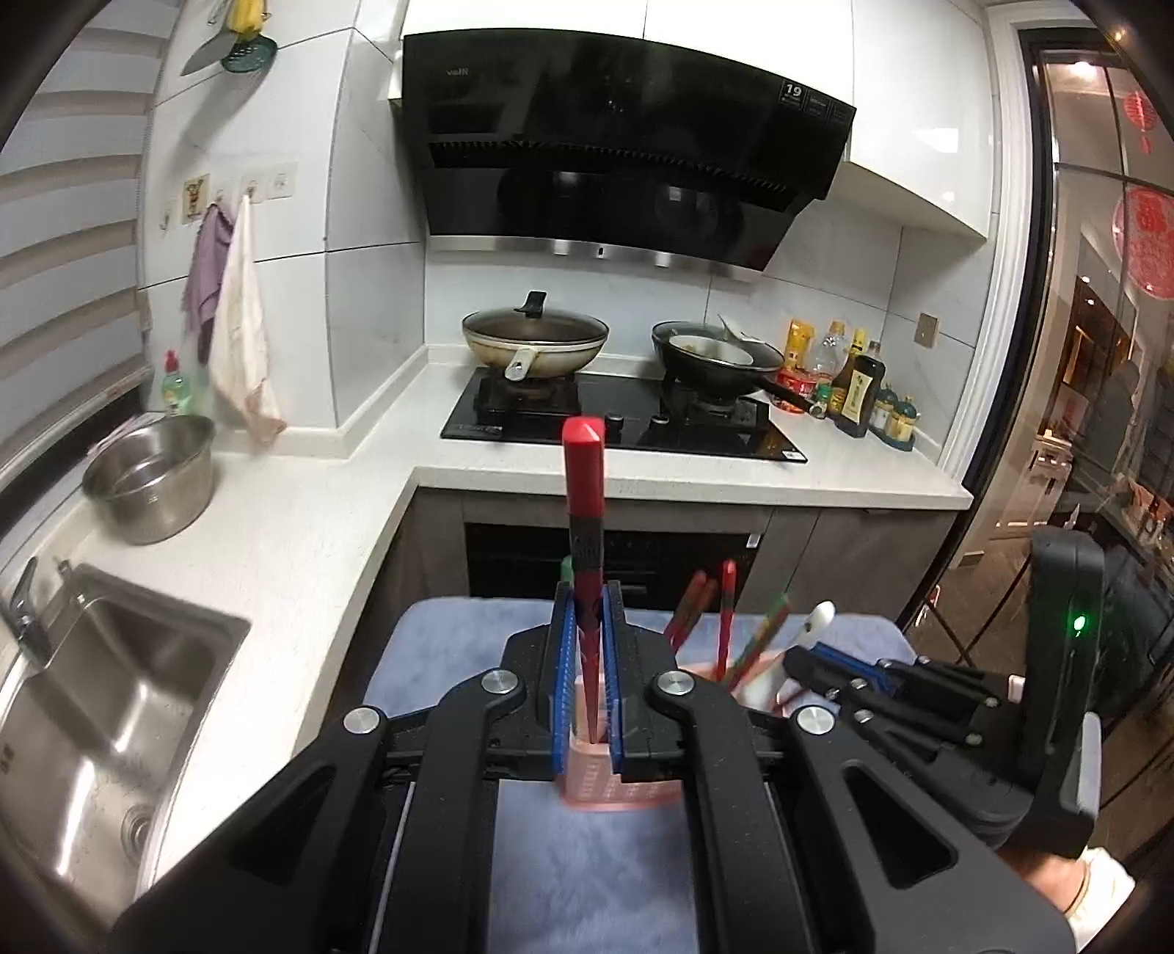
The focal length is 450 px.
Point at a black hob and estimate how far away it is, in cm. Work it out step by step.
Location: (703, 428)
Opposite edges: (457, 401), (772, 424)
Size in pixels = sqrt((772 - 457)^2 + (424 - 401)^2) = 316 px
Physical size: about 72.3 cm
Depth = focal length * physical size / size in pixels = 450 * 72.3 / 316 = 103.0 cm
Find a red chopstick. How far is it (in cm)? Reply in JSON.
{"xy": [727, 568], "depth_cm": 27.8}
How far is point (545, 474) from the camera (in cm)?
75.4
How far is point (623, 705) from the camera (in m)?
0.075
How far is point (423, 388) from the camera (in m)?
1.036
